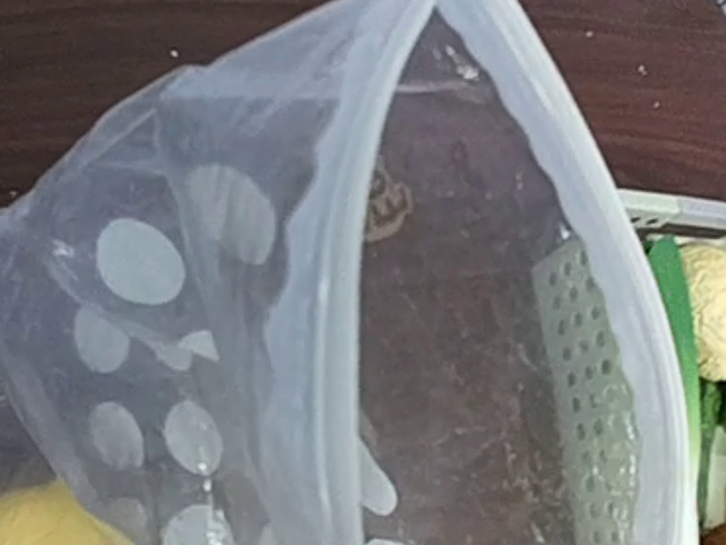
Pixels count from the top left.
real distance the spot at (703, 318) to the spot at (185, 406) (centimeters) = 29.7
the spot at (155, 57) range from camera (centimeters) = 34.8
3D dist the spot at (654, 236) to the spot at (112, 493) (centimeters) = 31.7
real distance the spot at (155, 57) to the spot at (38, 328) (centimeters) = 17.9
the spot at (654, 236) depth estimate (centimeters) = 36.3
the spot at (185, 406) vs the spot at (703, 318) nearer = spot at (185, 406)
